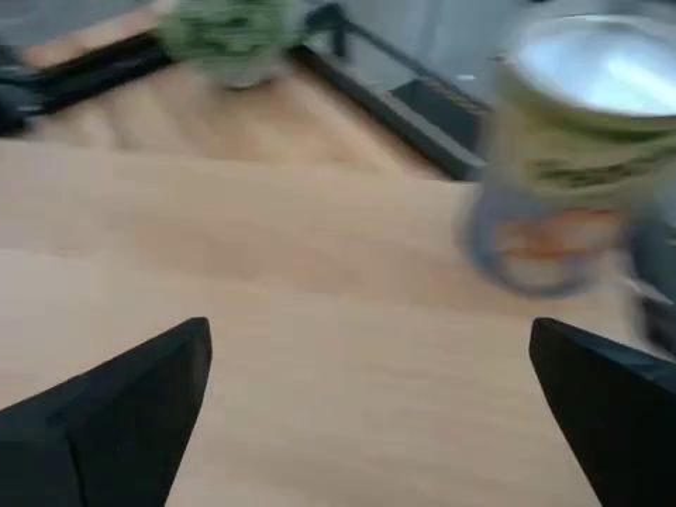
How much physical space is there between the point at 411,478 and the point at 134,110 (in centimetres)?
54.4

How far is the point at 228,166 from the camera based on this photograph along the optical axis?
10.52 inches

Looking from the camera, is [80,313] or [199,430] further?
[80,313]

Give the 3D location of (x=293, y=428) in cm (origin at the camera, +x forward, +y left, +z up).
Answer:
(18.0, 1.8, -7.0)

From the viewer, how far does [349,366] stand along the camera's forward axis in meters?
0.19

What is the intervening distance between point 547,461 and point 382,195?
147 millimetres

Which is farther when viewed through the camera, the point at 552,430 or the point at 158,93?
the point at 158,93

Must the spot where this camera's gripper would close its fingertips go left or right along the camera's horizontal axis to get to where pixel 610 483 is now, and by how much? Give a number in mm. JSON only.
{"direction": "right", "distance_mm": 40}

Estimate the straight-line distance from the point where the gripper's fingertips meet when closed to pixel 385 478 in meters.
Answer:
0.09

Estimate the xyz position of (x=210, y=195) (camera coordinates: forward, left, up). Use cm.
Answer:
(25.5, 7.2, 3.3)

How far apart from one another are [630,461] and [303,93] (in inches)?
21.19

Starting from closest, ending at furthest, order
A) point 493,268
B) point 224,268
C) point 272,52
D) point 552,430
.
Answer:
point 552,430 → point 493,268 → point 224,268 → point 272,52

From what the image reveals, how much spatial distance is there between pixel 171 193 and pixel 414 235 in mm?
138

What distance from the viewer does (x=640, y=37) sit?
0.15 m

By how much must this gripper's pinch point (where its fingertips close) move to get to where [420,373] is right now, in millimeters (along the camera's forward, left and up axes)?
(81, -25, -31)

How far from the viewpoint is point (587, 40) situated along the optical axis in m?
0.15

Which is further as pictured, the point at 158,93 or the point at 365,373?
the point at 158,93

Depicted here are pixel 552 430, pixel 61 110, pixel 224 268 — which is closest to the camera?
pixel 552 430

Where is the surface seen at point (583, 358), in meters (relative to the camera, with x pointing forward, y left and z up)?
(0.089, -0.048, -0.021)

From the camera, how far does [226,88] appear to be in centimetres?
57.1

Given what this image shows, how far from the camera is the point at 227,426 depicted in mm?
182

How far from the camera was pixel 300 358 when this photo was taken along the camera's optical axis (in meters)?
0.20

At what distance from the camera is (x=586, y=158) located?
0.14 metres

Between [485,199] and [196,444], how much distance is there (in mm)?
150

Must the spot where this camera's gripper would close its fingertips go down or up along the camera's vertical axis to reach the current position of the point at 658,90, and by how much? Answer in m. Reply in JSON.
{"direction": "up", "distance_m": 0.066}

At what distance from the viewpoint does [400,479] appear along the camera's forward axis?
0.17m

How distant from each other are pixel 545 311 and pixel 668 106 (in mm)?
103
